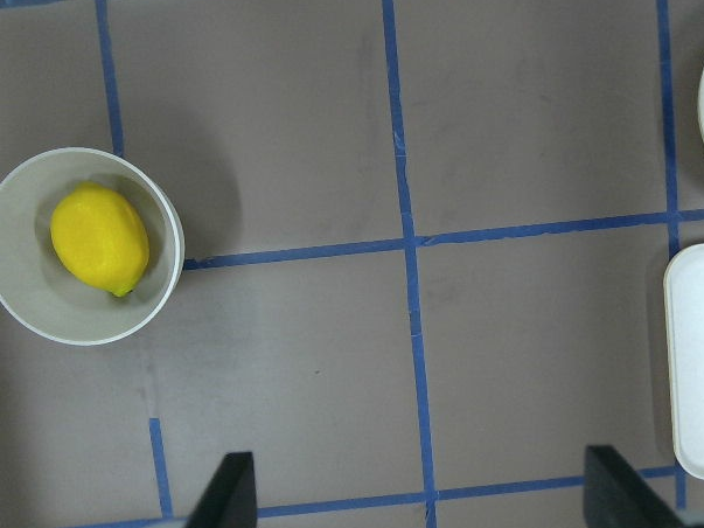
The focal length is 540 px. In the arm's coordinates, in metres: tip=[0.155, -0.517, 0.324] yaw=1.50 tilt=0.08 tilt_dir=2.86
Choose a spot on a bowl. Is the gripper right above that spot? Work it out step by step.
Bowl: pixel (35, 315)
Spot straight below the gripper: (384, 316)
Gap right in the picture ≈ -0.279 m
Gap up in the picture ≈ 0.013 m
Picture right, in the arm's axes = (cos(yaw), sin(yaw)) = (cos(1.50), sin(1.50)) = (0.071, 0.997)
Picture up, in the arm's axes = (-sin(yaw), cos(yaw)) = (-0.997, 0.071)
Move = gap right × picture right + gap up × picture up = -0.279 × (0.071, 0.997) + 0.013 × (-0.997, 0.071) = (-0.033, -0.277) m
Target = tip + move = (0.155, -0.517) + (-0.033, -0.277) = (0.122, -0.794) m
Distance to move = √((-0.033)² + (-0.277)²) = 0.279 m
Lined up (within 0.02 m)? 0.279 ≥ 0.02, so no
